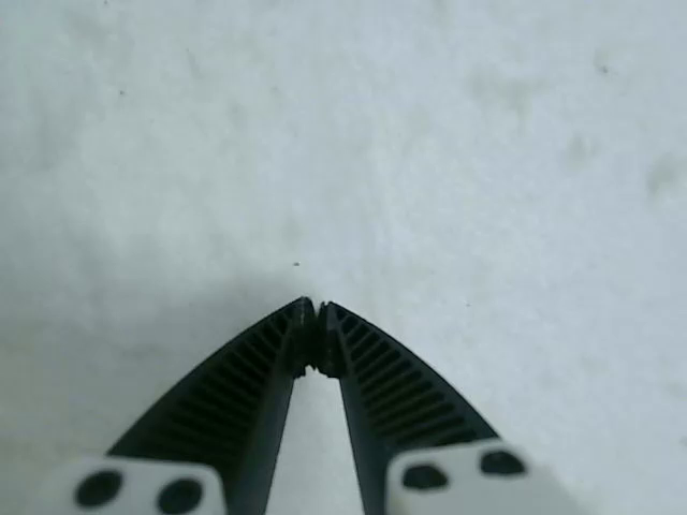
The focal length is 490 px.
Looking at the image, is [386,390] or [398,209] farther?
[398,209]

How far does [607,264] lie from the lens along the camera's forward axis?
0.148 m

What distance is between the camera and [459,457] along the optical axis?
76 mm

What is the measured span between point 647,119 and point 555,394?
0.089m

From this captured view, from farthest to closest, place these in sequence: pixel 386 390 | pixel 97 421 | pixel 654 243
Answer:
pixel 654 243 → pixel 97 421 → pixel 386 390

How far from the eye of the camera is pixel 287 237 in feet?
0.430

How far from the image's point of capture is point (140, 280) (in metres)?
0.124

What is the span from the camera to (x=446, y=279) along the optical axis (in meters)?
0.139

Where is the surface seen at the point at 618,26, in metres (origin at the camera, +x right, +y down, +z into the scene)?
(0.087, -0.069, 0.150)

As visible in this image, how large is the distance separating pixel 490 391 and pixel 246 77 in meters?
0.111

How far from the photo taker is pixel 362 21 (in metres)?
0.136

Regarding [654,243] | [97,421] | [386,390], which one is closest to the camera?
[386,390]

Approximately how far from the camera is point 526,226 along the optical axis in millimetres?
144

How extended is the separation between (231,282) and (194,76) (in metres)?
0.055

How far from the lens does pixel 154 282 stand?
0.125 meters

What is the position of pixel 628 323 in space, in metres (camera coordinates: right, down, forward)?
(0.088, 0.022, 0.149)

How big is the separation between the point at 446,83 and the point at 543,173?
3.9cm

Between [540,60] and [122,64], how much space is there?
0.384 feet

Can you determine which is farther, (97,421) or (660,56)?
(660,56)

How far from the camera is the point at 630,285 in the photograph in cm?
14.9

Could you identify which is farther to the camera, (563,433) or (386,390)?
(563,433)

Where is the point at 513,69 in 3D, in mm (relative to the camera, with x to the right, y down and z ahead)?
(52, -53, 144)

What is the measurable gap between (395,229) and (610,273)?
0.224ft
